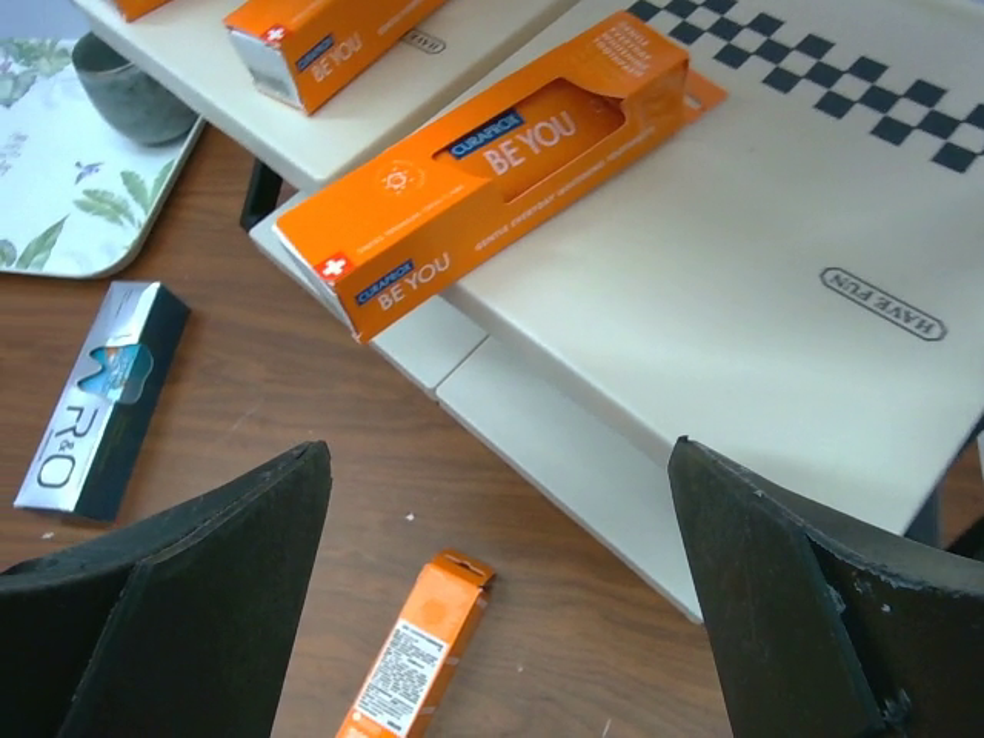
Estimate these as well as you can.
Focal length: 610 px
the loose orange box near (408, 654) left or right of hand = left
axial distance tip to the loose orange box = 2 centimetres
